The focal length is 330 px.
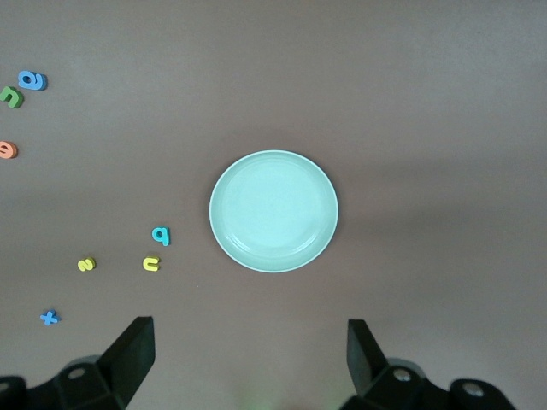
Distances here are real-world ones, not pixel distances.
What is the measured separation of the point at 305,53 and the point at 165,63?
0.658ft

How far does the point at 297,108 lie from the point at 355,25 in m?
0.137

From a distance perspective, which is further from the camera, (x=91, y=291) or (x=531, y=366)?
(x=531, y=366)

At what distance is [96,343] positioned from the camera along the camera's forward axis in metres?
0.603

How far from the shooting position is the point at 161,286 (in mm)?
571

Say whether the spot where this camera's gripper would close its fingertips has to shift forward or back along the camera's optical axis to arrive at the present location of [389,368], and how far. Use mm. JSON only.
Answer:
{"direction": "back", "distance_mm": 51}

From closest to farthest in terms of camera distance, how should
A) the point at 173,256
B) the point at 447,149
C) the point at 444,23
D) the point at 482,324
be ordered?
the point at 444,23 < the point at 447,149 < the point at 173,256 < the point at 482,324

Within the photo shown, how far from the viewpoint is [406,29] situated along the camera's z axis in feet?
1.509

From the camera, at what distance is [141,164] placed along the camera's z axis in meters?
0.511

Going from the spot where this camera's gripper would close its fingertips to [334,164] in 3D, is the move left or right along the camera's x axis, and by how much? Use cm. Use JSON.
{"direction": "right", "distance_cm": 10.2}

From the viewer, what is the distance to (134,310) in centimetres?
58.4

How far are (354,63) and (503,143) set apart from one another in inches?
10.38

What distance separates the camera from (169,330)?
1.955 feet

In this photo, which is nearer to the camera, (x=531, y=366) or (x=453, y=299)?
(x=453, y=299)

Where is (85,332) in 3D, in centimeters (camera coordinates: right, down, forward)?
(-34.5, 23.0, 59.6)

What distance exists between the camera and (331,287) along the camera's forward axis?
572 millimetres

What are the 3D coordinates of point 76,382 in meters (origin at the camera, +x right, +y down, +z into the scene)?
(-0.061, 0.054, 0.101)

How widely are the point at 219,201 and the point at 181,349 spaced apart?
302mm

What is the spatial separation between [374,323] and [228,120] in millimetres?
432

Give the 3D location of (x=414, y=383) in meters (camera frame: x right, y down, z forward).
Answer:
(0.043, 0.054, 0.100)

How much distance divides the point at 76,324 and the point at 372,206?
56.0cm

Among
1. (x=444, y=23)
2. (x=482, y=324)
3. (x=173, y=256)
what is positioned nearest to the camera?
(x=444, y=23)

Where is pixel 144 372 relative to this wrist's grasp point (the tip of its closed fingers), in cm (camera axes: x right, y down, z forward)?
(-4.5, 1.1, -2.4)

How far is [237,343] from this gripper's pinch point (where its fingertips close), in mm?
485

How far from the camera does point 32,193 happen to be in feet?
1.713

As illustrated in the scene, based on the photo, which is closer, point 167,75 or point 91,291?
point 167,75

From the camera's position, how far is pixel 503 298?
0.578 m
